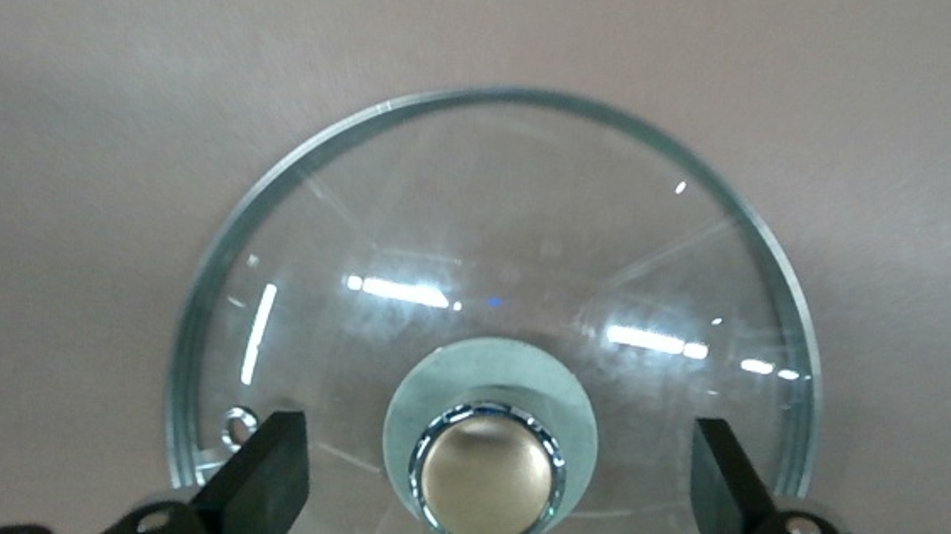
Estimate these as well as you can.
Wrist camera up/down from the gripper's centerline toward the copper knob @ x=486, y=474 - down
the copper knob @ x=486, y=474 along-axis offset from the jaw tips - 0.01 meters
